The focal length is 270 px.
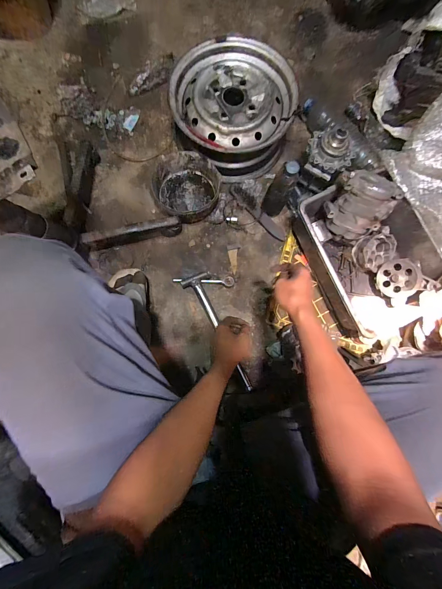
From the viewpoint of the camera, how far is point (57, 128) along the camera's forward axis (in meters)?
0.86

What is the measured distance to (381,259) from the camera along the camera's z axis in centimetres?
78.9

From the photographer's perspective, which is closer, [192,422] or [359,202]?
[192,422]

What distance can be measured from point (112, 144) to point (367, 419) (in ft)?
3.20

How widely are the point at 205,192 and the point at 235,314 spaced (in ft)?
1.28

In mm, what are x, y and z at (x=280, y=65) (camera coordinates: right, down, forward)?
(164, -627, 749)

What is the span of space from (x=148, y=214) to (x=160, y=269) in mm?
184

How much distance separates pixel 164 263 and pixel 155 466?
599 mm

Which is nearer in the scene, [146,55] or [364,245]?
[364,245]

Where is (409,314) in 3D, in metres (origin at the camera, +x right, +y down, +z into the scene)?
(0.502, 0.054, 0.728)

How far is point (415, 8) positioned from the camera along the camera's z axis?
81.6 cm

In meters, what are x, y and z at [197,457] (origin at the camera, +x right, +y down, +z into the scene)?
(-0.033, 0.228, 0.382)

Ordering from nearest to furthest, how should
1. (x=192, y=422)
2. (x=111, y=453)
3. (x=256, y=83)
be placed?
(x=111, y=453), (x=192, y=422), (x=256, y=83)

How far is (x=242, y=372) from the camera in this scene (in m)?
0.78

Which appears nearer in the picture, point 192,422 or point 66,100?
point 192,422

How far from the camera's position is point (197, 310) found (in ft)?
2.66

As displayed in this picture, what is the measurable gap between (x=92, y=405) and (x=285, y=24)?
1229mm

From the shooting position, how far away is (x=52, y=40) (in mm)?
909

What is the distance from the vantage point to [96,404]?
29.4cm

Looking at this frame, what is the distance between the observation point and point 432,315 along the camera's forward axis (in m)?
0.68

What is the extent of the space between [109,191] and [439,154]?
0.91 meters

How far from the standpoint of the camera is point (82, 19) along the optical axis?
3.039 ft

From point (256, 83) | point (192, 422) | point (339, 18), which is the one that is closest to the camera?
point (192, 422)
